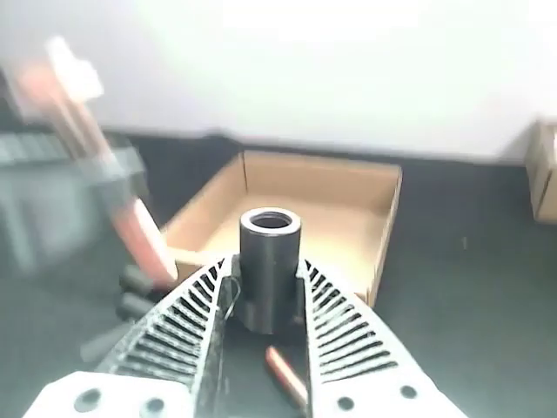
<question>How far back is pixel x=310, y=149 relative to pixel x=473, y=383, as seen by the camera, in millimetres? Tell me briefly.</question>
<answer>Subtracting the depth of pixel x=473, y=383 from that of pixel x=310, y=149 gives 283 mm.</answer>
<question>depth of pixel x=404, y=238
[millimetres] Tell me briefly.</question>
<answer>The z-distance from the camera to pixel x=404, y=238 is 341 mm.</answer>
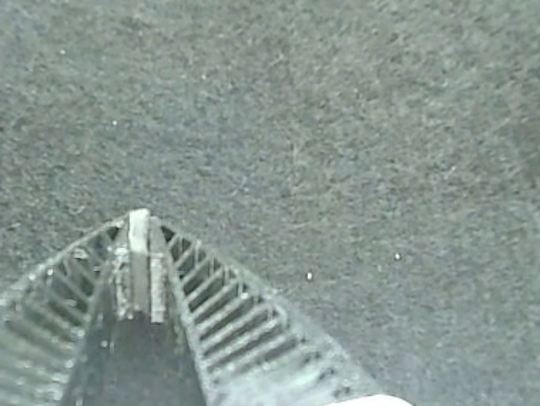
<question>depth of pixel x=53, y=295
[millimetres] Tell me briefly.</question>
<answer>The z-distance from the camera to pixel x=53, y=295 is 101 mm.</answer>
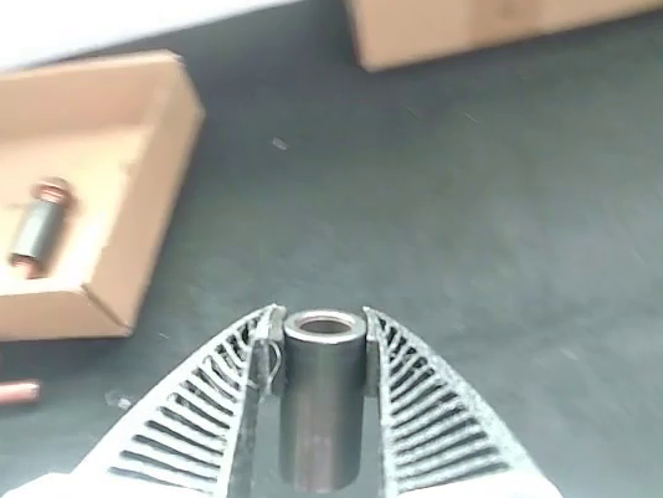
<question>depth of pixel x=149, y=275
[millimetres] Tell me briefly.</question>
<answer>The z-distance from the camera to pixel x=149, y=275 is 282 mm.</answer>
